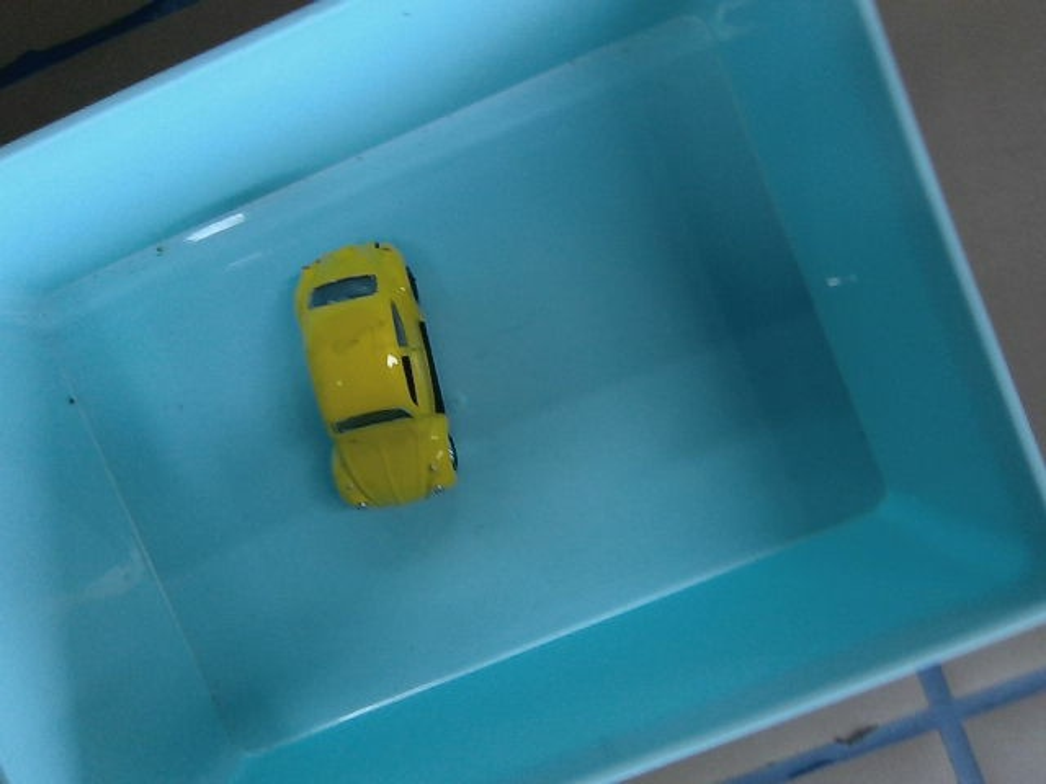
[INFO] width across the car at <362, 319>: 4.6cm.
